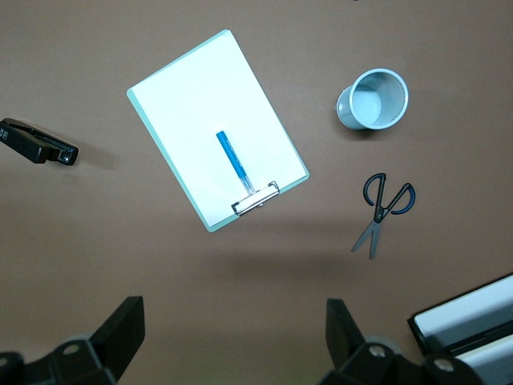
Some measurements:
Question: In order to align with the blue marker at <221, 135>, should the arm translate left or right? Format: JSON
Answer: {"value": "left"}

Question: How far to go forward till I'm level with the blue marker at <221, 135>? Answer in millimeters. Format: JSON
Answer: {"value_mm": 418}

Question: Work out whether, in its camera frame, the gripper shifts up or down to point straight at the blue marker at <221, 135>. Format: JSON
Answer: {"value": "up"}

